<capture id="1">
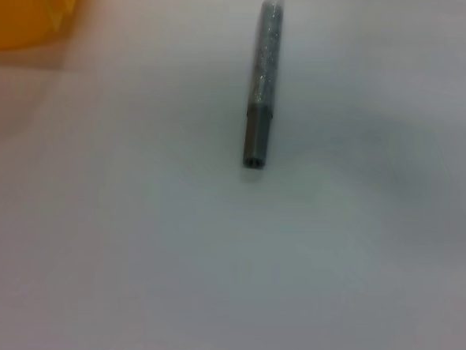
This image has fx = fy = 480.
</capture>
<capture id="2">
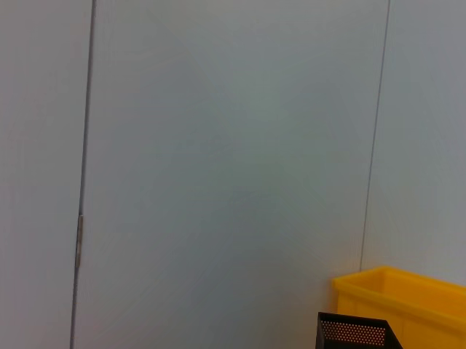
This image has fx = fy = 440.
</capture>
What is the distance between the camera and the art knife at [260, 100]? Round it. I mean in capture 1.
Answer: 26 cm from the camera.
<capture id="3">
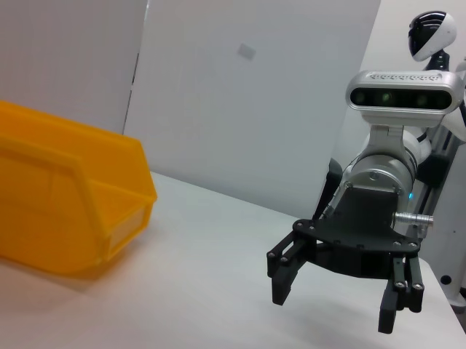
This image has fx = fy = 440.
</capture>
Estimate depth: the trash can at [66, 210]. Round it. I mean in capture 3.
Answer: 39 cm or so.
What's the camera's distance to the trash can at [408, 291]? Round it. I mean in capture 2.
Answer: The depth is 63 cm.
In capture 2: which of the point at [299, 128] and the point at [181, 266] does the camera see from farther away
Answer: The point at [299, 128] is the farther one.
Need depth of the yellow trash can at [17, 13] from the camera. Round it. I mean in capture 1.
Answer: About 25 cm.
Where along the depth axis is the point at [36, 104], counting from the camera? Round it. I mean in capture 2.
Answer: Around 34 cm.
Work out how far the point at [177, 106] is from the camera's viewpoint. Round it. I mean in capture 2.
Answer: 42 cm from the camera.
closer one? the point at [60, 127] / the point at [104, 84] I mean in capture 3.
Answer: The point at [60, 127], it seems.
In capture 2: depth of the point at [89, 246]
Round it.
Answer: That's 38 cm.
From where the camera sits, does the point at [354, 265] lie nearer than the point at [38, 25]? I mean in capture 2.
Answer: No.
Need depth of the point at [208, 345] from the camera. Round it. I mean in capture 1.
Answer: 20 cm from the camera.
